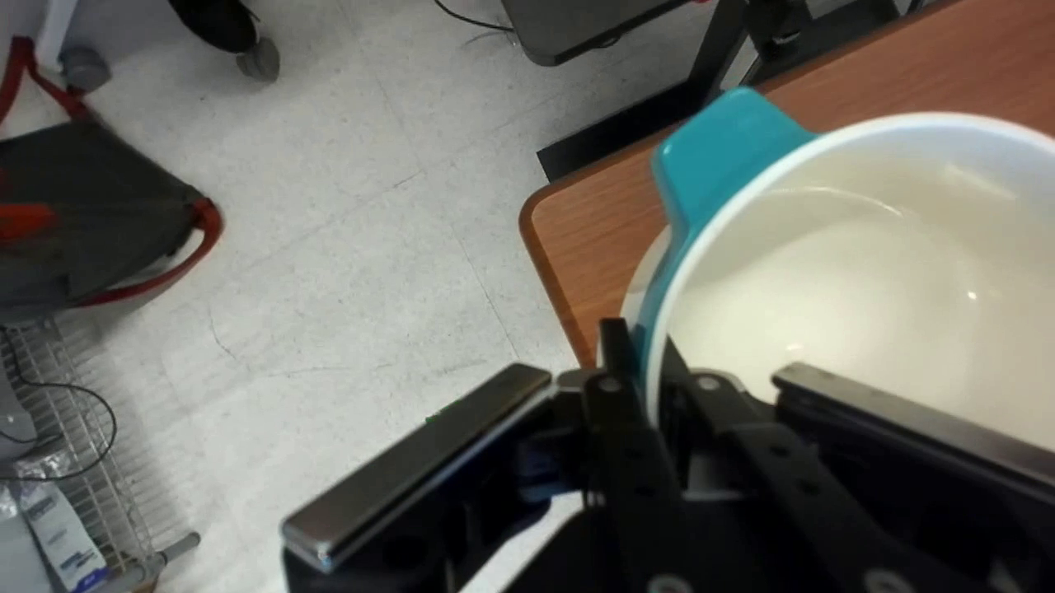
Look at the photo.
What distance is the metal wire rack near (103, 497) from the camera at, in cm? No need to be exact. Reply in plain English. It's roughly 103 cm from the lens.
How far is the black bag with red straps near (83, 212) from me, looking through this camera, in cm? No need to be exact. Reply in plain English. Somewhere near 94 cm.
